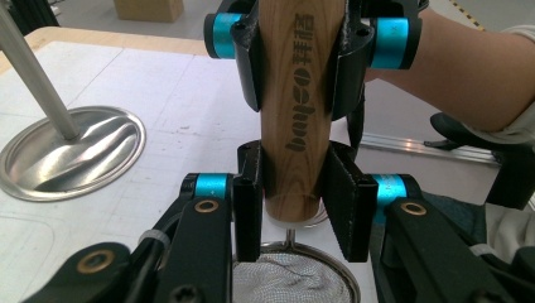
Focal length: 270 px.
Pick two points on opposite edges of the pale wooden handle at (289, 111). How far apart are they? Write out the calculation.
Real size: about 2.2 cm
Opposite edges: (261, 111), (329, 111)
Size in pixels = 329 - 261 = 68 px
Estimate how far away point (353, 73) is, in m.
0.079
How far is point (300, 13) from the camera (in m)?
0.078
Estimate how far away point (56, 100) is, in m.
0.266
